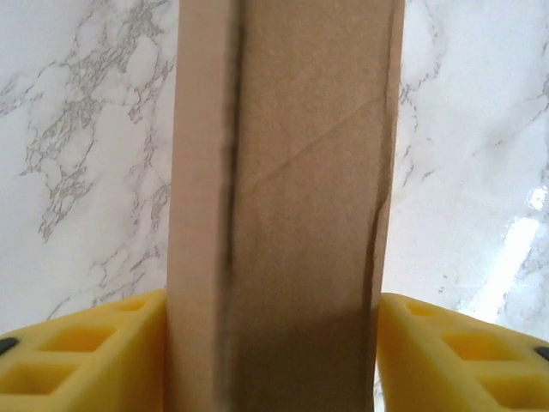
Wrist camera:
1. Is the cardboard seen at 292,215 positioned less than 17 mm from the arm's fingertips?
no
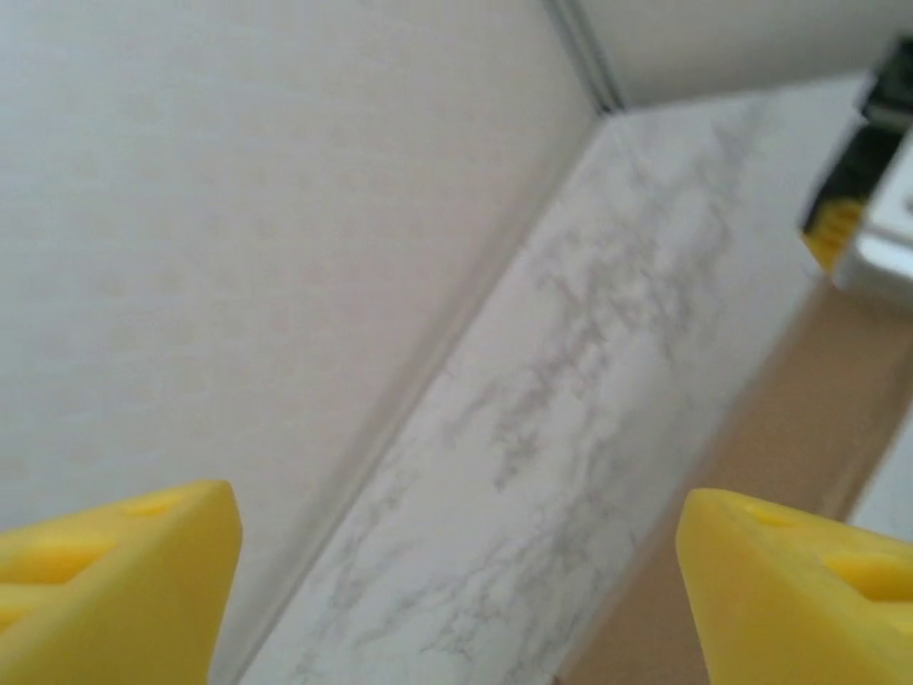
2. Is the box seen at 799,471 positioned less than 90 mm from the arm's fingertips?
no
